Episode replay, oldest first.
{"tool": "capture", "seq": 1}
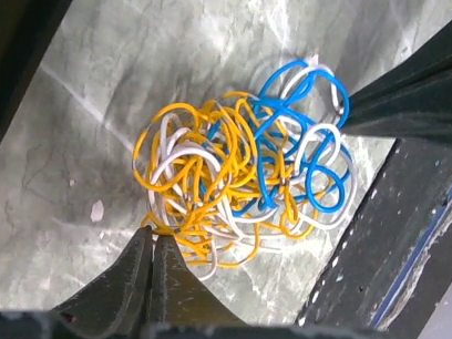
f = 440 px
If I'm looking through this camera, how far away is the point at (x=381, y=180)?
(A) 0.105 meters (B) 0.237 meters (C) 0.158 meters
(B)
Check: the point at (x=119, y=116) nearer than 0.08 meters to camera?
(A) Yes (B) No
(B)
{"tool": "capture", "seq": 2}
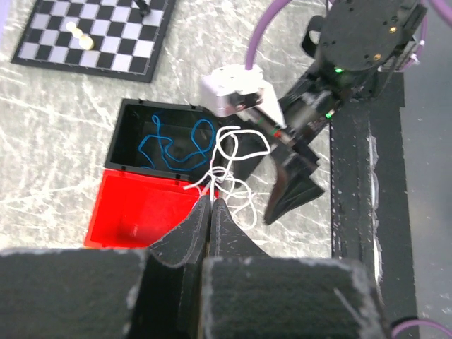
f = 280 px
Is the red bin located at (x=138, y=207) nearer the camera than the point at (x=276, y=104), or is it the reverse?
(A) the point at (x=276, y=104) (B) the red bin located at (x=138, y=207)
(A)
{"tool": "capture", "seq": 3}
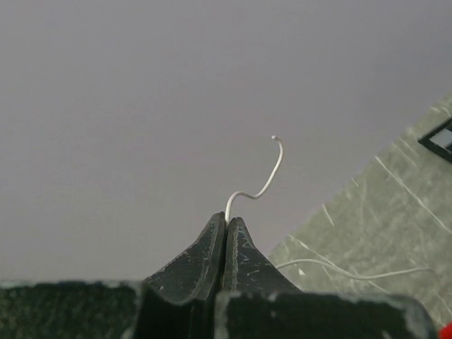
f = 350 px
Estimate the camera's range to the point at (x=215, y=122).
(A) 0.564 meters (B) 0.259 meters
(A)
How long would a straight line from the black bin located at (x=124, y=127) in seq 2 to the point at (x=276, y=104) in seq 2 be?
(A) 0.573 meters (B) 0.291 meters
(B)
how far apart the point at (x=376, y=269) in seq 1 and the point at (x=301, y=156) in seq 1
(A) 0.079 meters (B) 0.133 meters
(B)
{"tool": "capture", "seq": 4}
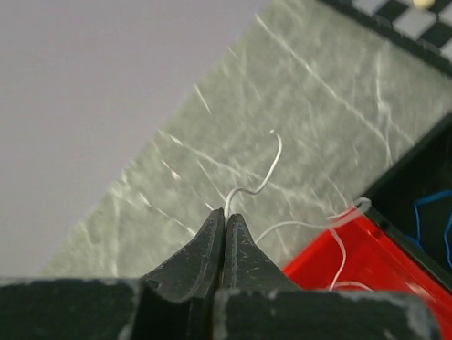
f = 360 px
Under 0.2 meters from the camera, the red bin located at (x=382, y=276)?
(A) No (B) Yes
(A)
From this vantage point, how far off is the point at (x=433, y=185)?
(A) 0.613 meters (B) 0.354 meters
(B)
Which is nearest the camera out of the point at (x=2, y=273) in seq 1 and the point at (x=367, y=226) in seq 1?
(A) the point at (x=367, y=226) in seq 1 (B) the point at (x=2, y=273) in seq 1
(B)
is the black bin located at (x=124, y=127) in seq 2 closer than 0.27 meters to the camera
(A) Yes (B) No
(B)
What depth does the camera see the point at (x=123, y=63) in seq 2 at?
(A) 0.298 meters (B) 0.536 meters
(B)
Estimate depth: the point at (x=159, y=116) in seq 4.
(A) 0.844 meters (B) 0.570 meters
(B)
